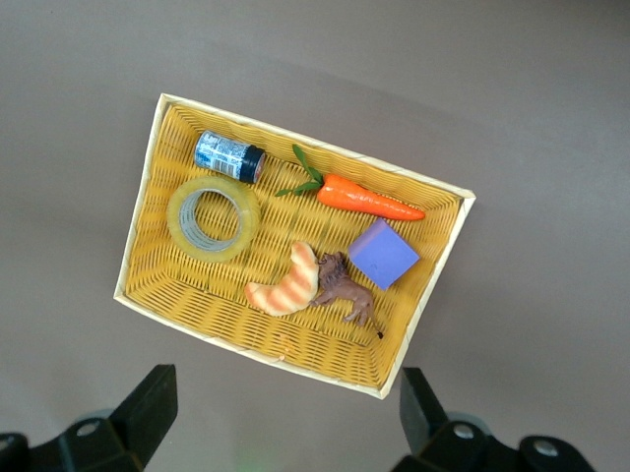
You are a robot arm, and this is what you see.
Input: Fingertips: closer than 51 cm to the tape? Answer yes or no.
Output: Yes
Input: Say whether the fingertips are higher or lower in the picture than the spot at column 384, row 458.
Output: Higher
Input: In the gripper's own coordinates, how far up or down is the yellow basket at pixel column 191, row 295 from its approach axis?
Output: Down by 7 cm
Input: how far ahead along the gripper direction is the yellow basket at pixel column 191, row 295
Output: 38 cm
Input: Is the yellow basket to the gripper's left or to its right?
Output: Left
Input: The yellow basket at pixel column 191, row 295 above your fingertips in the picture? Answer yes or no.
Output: Yes
